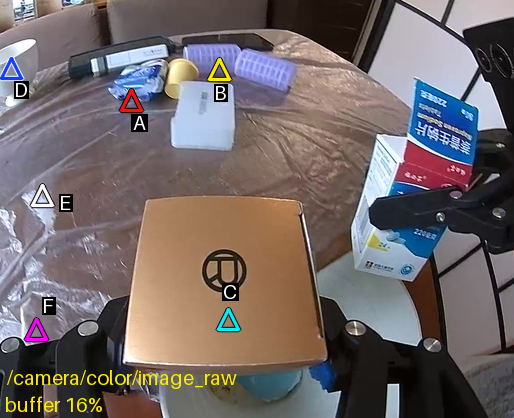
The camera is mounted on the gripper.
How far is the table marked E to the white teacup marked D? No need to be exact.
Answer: About 18 centimeters
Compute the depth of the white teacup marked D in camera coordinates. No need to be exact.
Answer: About 18 centimeters
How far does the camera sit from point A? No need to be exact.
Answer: About 26 centimeters
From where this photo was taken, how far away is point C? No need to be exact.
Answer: About 6 centimeters
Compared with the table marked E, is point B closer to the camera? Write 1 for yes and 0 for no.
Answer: 0
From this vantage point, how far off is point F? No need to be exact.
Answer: About 12 centimeters
